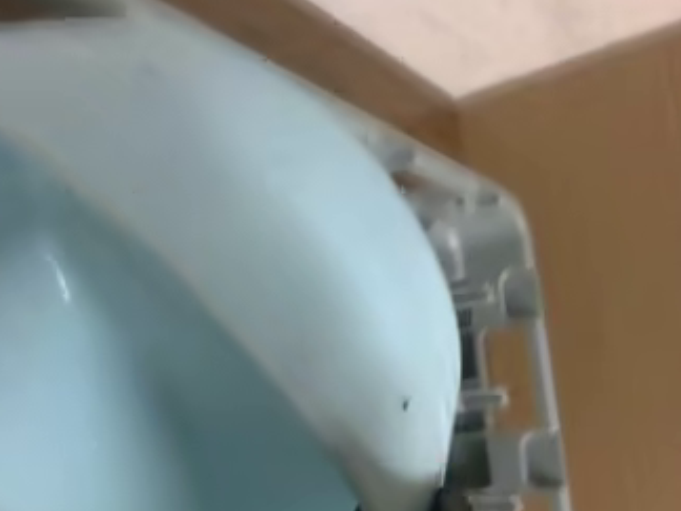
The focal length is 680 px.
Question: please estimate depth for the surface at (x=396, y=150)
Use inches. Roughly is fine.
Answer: 12 in

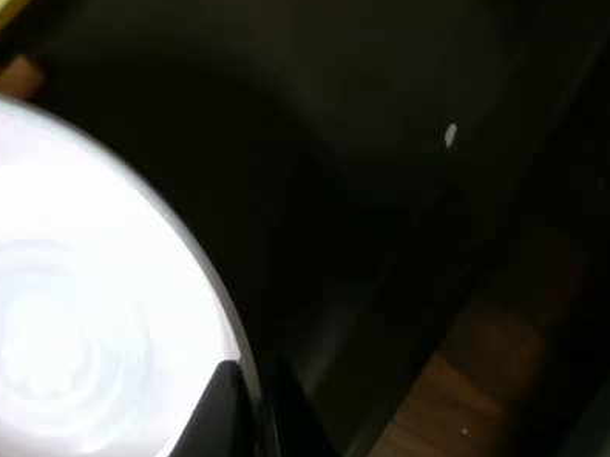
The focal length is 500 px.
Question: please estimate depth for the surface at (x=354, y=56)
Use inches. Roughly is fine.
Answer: 5 in

